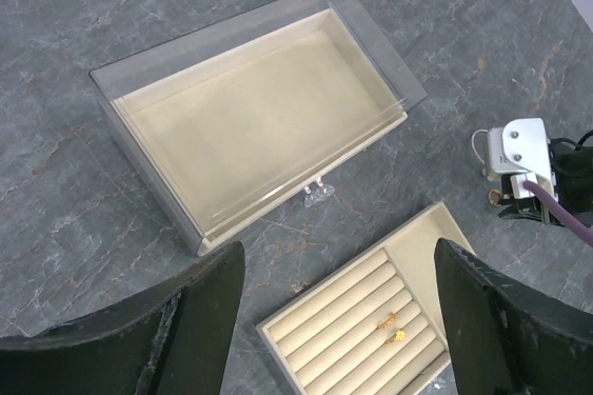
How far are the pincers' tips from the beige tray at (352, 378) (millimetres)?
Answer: 267 millimetres
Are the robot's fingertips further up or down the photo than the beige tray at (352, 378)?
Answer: up
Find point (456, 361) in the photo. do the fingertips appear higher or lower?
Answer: higher
